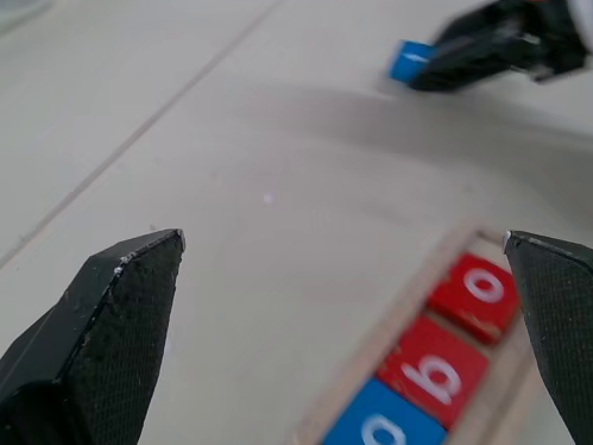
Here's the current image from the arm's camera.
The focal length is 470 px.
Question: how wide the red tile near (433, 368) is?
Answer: Just about 1.2 inches.

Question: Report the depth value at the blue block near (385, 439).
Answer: Around 6.0 inches.

